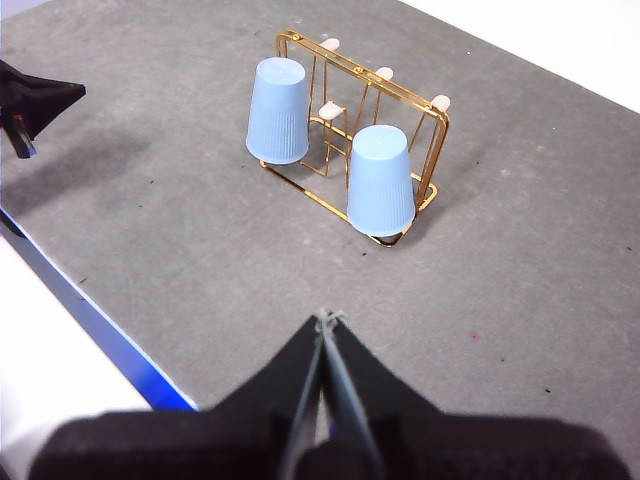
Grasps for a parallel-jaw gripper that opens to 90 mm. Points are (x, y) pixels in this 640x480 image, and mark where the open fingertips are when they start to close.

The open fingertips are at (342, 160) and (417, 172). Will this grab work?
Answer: Yes

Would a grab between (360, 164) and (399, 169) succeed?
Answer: No

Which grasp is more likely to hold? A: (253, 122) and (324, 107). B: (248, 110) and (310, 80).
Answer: B

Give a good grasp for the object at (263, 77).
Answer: [[244, 101], [314, 87]]

